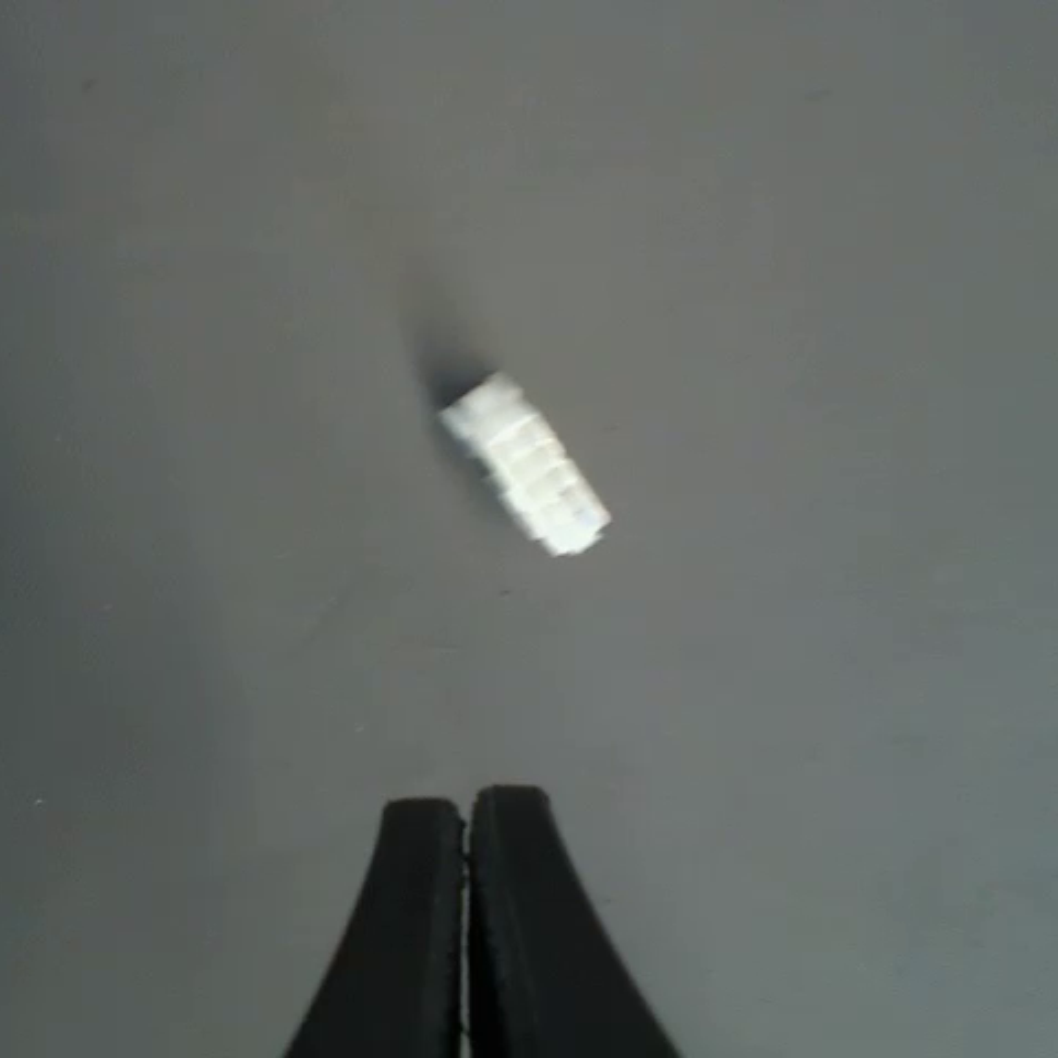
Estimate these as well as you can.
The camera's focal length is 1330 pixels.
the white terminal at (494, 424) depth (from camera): 215 mm
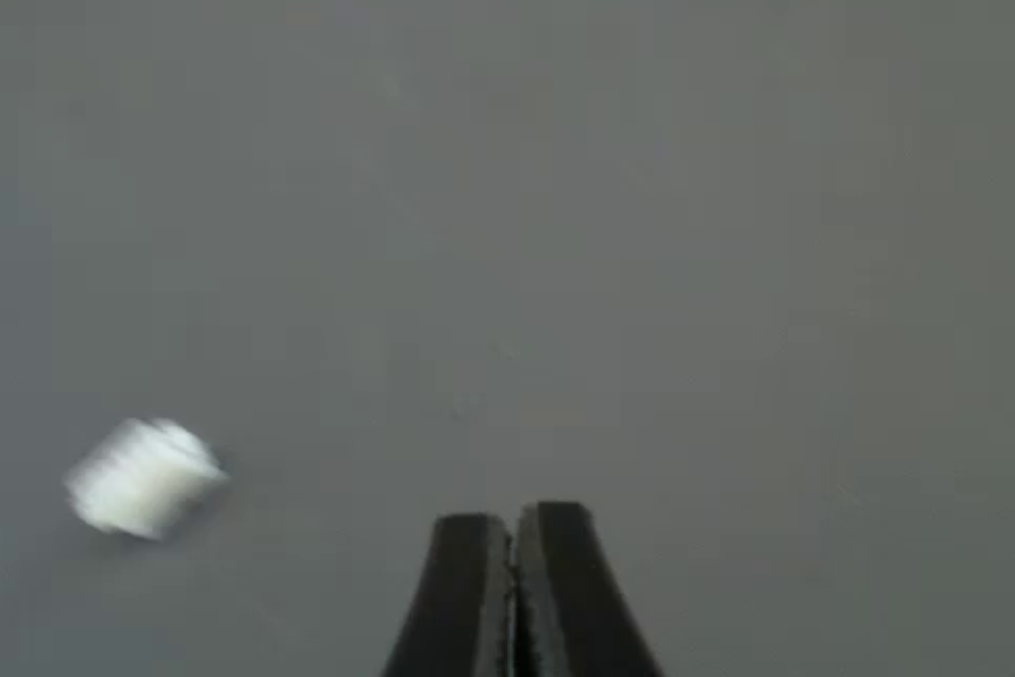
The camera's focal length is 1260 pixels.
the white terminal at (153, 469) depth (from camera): 301 mm
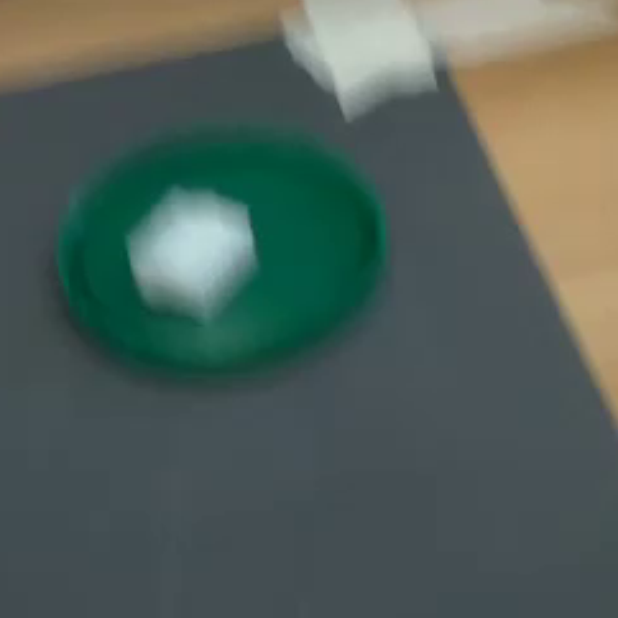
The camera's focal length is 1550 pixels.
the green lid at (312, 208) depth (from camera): 445 mm
